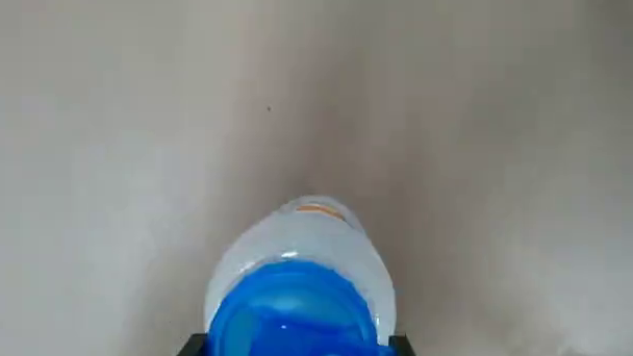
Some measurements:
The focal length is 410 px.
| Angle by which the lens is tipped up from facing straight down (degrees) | 4 deg |
